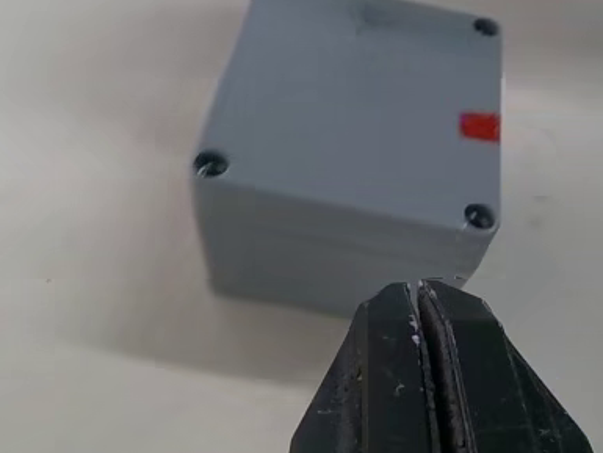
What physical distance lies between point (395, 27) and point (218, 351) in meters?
0.101

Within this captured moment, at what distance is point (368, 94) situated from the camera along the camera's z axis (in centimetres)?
15.5

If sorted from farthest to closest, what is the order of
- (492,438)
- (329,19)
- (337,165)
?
(329,19), (337,165), (492,438)

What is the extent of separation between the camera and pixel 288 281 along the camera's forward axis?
0.549 feet

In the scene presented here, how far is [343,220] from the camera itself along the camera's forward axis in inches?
5.54

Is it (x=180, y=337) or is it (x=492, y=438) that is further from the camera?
(x=180, y=337)

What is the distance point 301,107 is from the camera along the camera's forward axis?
0.151 m

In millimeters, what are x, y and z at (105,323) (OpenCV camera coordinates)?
(-53, 26, 172)

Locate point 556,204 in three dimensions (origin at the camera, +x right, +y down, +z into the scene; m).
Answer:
(0.088, -0.008, 0.205)

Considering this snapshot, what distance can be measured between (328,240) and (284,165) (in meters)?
0.021

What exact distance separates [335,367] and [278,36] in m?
0.110

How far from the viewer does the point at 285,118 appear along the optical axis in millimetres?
149

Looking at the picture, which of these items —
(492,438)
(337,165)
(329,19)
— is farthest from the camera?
(329,19)

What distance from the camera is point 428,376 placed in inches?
2.70

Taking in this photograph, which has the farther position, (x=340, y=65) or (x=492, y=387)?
(x=340, y=65)

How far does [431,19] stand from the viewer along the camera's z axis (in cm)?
17.3

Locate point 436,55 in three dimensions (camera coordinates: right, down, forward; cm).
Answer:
(3.6, -4.6, 16.5)

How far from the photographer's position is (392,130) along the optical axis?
0.149 metres

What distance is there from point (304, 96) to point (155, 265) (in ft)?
0.222

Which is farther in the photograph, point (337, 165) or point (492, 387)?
point (337, 165)

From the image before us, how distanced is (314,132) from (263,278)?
44mm

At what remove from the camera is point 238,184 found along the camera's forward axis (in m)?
0.137
